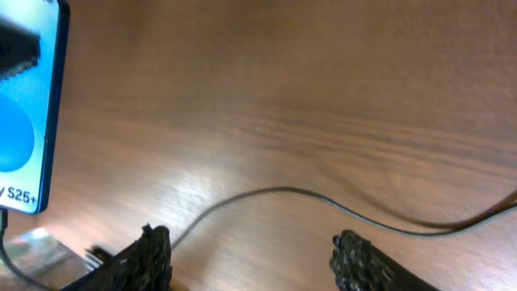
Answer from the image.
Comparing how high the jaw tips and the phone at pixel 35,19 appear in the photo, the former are lower.
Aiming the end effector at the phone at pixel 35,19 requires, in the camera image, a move up.
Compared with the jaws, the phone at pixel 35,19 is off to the left.
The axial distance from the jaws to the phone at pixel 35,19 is 11.7 cm.
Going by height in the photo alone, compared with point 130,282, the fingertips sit higher.
